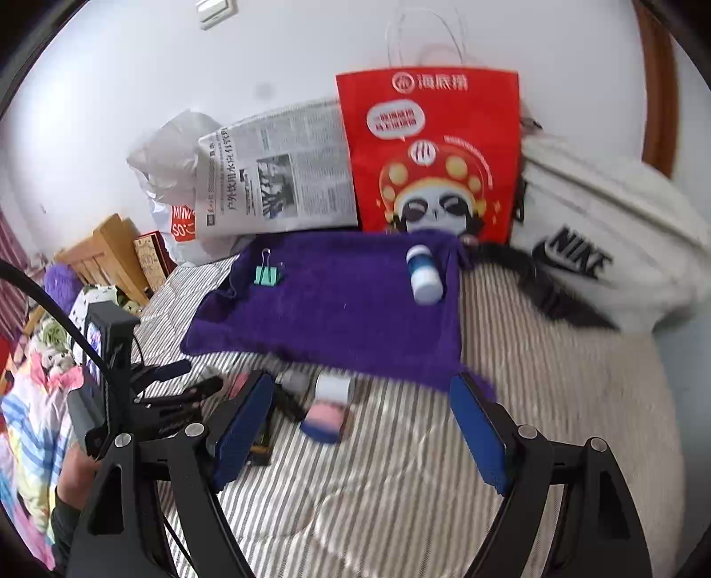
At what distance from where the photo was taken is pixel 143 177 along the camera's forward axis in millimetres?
295

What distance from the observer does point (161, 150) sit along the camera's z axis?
0.980ft

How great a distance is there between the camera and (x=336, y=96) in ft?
0.953

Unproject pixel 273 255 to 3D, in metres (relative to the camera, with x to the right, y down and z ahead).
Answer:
(-0.149, -0.080, 0.444)

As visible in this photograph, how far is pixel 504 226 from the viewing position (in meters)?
0.347

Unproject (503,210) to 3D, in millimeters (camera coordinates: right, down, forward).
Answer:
(200, -128, 330)

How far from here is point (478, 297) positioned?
1.075 ft

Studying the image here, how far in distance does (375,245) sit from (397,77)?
0.244 m

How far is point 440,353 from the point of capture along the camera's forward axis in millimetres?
238

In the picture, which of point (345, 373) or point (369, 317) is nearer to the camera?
point (345, 373)

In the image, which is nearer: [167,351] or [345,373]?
[345,373]

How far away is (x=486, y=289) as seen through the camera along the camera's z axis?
0.337 metres

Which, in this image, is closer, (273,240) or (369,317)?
(369,317)

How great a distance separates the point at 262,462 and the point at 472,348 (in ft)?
0.809

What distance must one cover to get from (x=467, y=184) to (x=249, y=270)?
0.351 m

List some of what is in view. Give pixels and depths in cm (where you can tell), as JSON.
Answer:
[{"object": "wooden headboard", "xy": [111, 253]}, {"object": "white roll", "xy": [333, 387], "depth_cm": 24.4}]

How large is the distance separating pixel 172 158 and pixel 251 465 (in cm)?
45.2

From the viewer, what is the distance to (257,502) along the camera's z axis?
0.188 m
